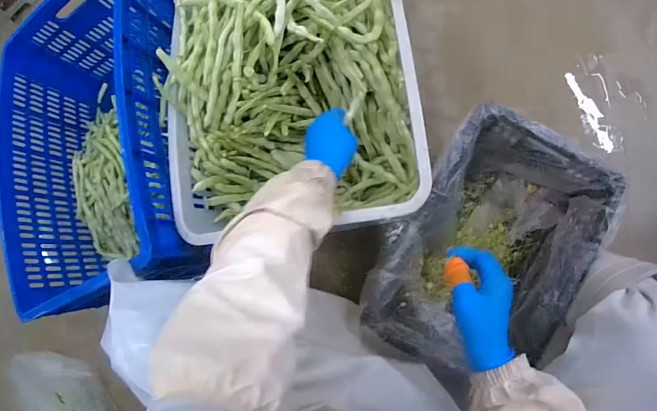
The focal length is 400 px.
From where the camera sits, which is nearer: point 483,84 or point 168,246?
point 168,246

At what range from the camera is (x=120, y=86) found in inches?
20.74

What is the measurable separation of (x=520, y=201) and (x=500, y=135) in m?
0.161

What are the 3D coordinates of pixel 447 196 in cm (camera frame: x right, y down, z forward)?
(17.4, -1.3, 57.2)

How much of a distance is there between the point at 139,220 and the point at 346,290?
442mm

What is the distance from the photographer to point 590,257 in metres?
0.498

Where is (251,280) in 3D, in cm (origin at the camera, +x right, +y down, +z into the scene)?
(-6.9, 6.5, 34.6)

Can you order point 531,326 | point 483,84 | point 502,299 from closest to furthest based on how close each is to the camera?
1. point 502,299
2. point 531,326
3. point 483,84

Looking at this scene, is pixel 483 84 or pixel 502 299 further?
pixel 483 84

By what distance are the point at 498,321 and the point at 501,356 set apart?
36 millimetres

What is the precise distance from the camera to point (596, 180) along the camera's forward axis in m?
0.505

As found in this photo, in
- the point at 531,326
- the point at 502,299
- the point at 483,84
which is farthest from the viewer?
the point at 483,84

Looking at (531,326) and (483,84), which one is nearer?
(531,326)

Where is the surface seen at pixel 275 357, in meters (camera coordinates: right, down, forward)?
(-0.047, 0.119, 0.301)

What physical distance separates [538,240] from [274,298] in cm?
56.1

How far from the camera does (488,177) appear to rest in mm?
720

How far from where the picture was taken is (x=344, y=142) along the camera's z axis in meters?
0.516

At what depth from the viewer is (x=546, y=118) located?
702mm

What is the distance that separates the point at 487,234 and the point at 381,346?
288 millimetres

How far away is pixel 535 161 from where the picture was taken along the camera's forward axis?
58.4cm

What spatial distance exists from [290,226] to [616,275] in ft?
1.367

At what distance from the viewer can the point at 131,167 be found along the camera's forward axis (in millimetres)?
520

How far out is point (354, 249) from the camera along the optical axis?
0.793 meters
